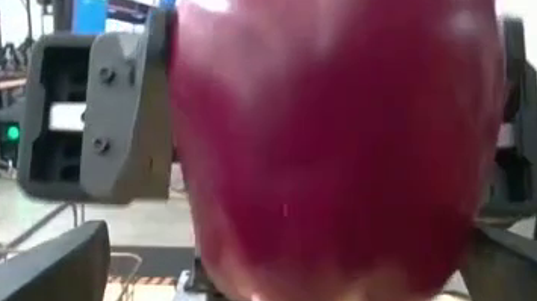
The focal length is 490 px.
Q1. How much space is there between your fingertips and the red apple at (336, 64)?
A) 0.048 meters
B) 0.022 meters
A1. A)

